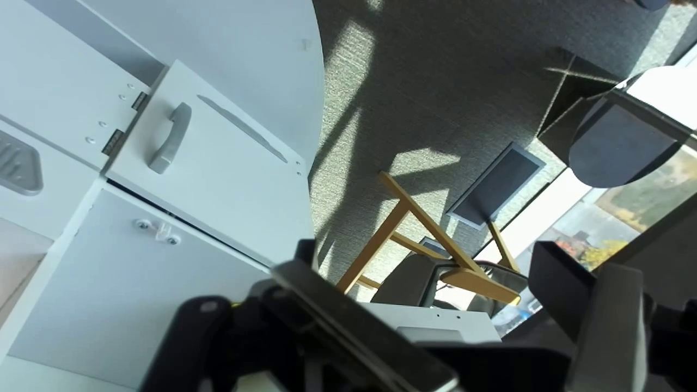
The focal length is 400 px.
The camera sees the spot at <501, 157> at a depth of 180 cm.
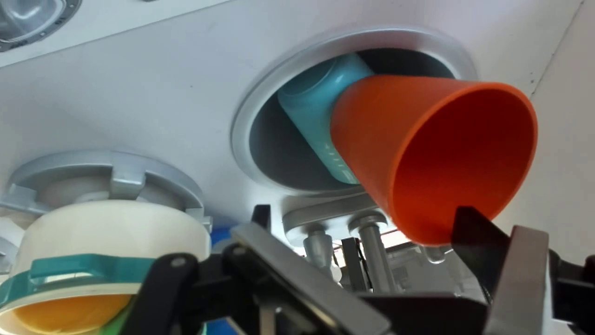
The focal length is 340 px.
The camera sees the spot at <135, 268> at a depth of 18 cm.
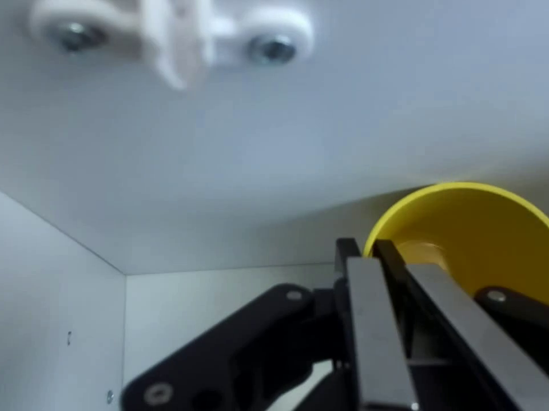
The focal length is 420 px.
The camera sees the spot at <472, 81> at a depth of 9 cm.
